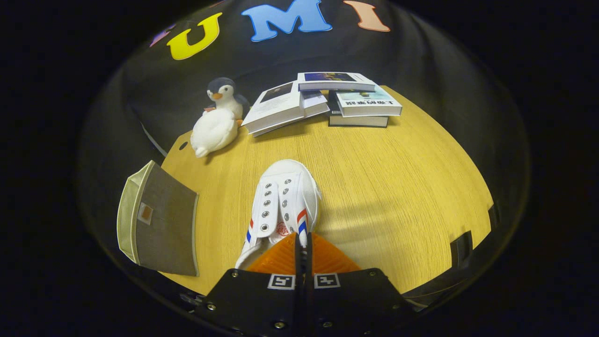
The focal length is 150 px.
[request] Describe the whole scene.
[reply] A wide-angle view looks over a gripper with orange fingers at a light wooden table. A white shoe with red and blue stripes sits in front of the gripper, with a fabric box and a plush penguin to the left and a pile of books toward the back. Colorful letters stand out against the dark background behind the table.
[request] Okay, pixel column 369, row 109 versus the wooden table at column 398, row 187: which one's closer to the camera?
[reply] wooden table at column 398, row 187
[request] Which is nearer to us in this shot, pixel column 182, row 146 or pixel column 428, row 199?
[reply] pixel column 428, row 199
[request] between pixel column 332, row 201 and pixel column 296, row 63 which is further from camera
[reply] pixel column 296, row 63
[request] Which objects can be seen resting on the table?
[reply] A white shoe, a plush penguin, several books and a fabric box are on the table.
[request] Say the depth of pixel column 323, row 65. (in meters)
[reply] 0.529
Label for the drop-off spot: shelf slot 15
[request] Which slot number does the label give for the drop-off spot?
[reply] Slot 15
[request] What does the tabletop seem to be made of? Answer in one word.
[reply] Wood
